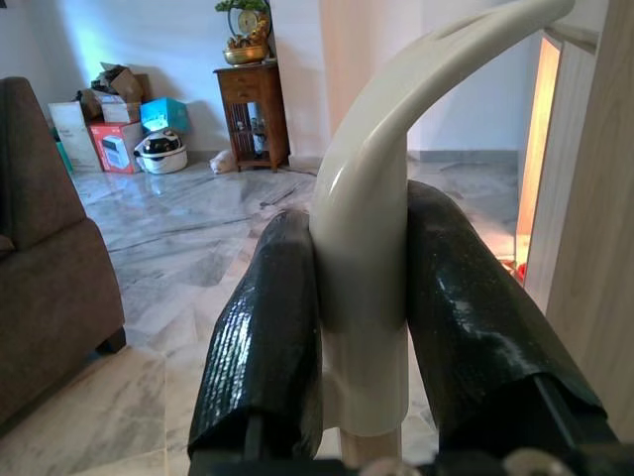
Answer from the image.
**Question:** Find the depth of pixel (36, 328). Measure in cm. Round it. Just the number.
**Answer:** 91

**Question:** Find the depth of pixel (151, 441). Measure in cm. Round it. Just the number.
**Answer:** 92

**Question:** Find the depth of pixel (598, 152). Measure in cm. Round it. Just the number.
**Answer:** 47

**Question:** Find the depth of pixel (395, 280). Measure in cm. Round it. Just the number.
**Answer:** 8

**Question:** Find the depth of pixel (145, 396). Measure in cm. Round it. Just the number.
**Answer:** 103

**Question:** Find the depth of pixel (32, 303). Measure in cm. Round it. Just the number.
**Answer:** 88

**Question:** Estimate the distance from the camera to pixel (391, 415). Measure in cm. Round it. Just the number.
**Answer:** 10

